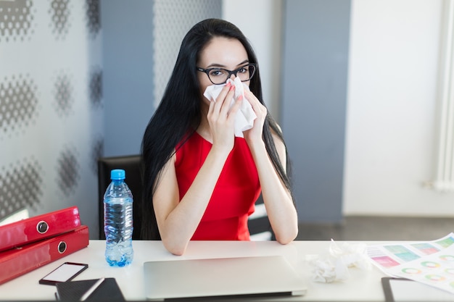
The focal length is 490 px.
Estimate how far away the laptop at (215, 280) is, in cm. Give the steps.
Edge pixels: (144, 280), (298, 275)
Real size parallel to the image plane ≈ 34.7 cm
Size in pixels = √((298 − 144)² + (280 − 275)²) = 154 px
Depth = focal length × real size ÷ size in pixels = 490 × 34.7 ÷ 154 = 110.4 cm
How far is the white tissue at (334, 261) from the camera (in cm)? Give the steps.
Edge pixels: (305, 262), (370, 262)
Real size parallel to the image plane ≈ 15.8 cm
Size in pixels = 370 − 305 = 65 px
Depth = focal length × real size ÷ size in pixels = 490 × 15.8 ÷ 65 = 119.1 cm
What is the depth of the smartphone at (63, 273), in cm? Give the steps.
Edge pixels: (39, 283), (87, 264)
Real size parallel to the image plane ≈ 12.5 cm
Size in pixels = √((87 − 39)² + (283 − 264)²) = 52 px
Depth = focal length × real size ÷ size in pixels = 490 × 12.5 ÷ 52 = 117.8 cm
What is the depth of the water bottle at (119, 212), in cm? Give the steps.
Edge pixels: (118, 169), (118, 267)
Real size parallel to the image plane ≈ 25.4 cm
Size in pixels = 267 − 169 = 98 px
Depth = focal length × real size ÷ size in pixels = 490 × 25.4 ÷ 98 = 127.0 cm
